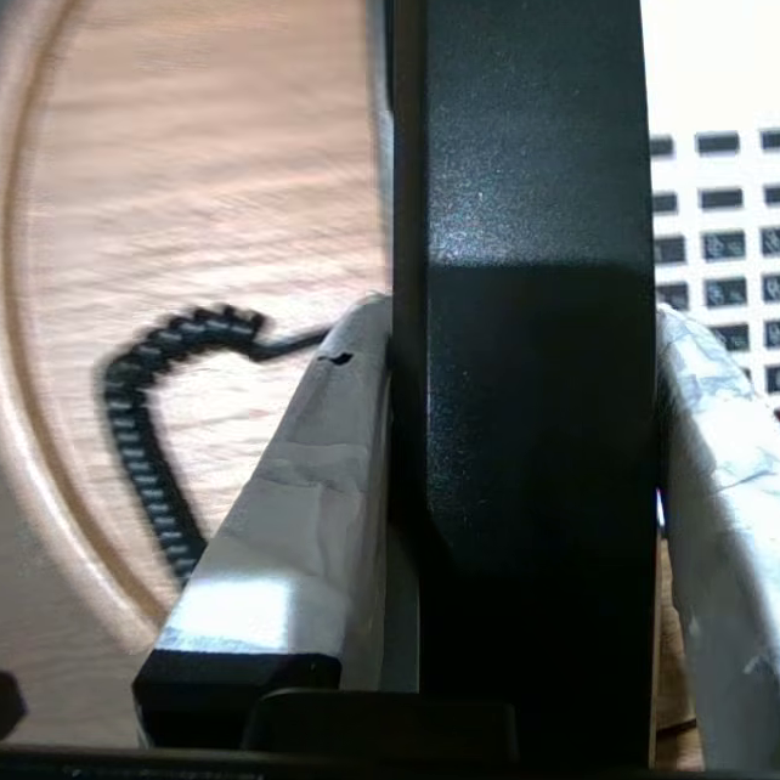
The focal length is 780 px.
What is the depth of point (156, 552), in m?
0.271
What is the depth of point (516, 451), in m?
0.094
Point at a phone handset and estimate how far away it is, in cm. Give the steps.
Position in the image: (524, 219)
Edge pixels: (394, 341), (653, 341)
Size in the image = 653 − 394 = 259 px
Physical size ≈ 3.2 cm
Depth = focal length × physical size / size in the image = 780 × 3.2 / 259 = 9.6 cm
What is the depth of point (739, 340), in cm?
24.8
